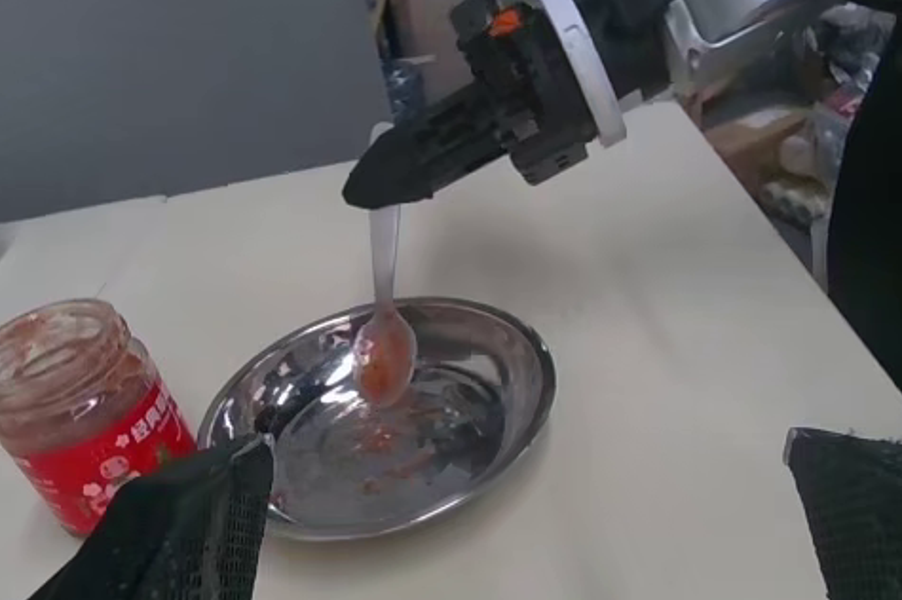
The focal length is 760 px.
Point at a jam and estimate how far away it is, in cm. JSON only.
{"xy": [56, 354], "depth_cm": 25.7}
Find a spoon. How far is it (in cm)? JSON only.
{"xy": [386, 310], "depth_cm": 32.8}
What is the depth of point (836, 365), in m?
0.300
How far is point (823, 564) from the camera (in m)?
0.096
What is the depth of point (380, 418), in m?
0.309
